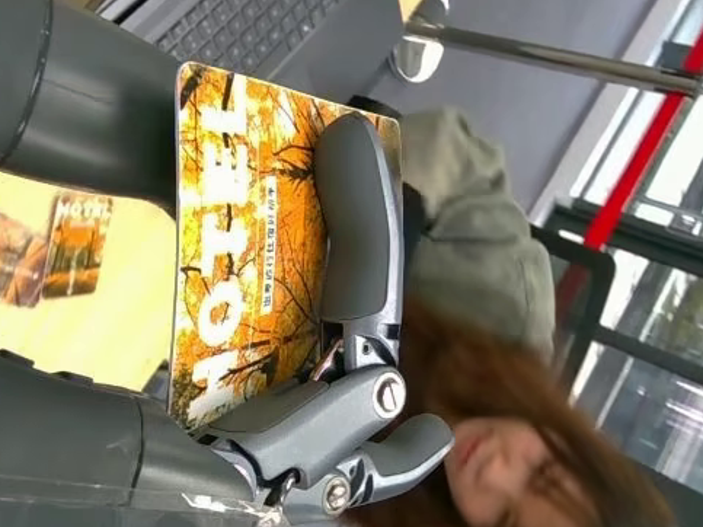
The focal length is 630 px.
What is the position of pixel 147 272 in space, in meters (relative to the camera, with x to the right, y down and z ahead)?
(-0.190, 0.009, 0.581)

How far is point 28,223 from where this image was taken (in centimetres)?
46.4

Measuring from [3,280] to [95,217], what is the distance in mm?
87

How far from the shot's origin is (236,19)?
540 millimetres

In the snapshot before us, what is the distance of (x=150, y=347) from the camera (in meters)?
0.621

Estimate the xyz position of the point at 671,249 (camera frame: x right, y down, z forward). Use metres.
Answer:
(1.880, -0.081, 3.711)

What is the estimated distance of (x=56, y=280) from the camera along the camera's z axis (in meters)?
0.500

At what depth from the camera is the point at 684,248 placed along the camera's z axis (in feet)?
12.046

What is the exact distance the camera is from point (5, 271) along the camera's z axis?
460mm

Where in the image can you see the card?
(248,251)

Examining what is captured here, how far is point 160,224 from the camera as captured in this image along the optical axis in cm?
57.5

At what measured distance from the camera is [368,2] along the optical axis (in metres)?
0.689

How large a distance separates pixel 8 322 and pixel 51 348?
0.170 ft
